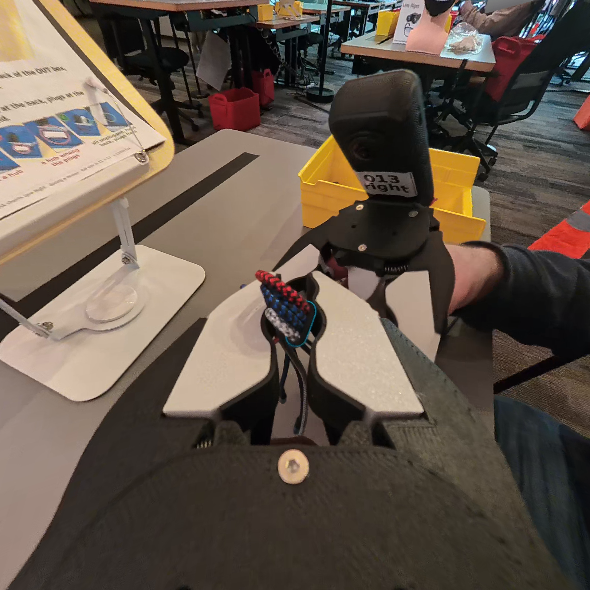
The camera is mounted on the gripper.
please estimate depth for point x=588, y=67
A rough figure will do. About 429 cm.
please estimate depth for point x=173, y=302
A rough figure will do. About 36 cm.
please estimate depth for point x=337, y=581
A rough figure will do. About 4 cm.
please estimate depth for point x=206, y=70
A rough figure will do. About 283 cm.
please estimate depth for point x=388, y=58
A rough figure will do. About 127 cm.
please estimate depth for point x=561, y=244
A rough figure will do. About 103 cm.
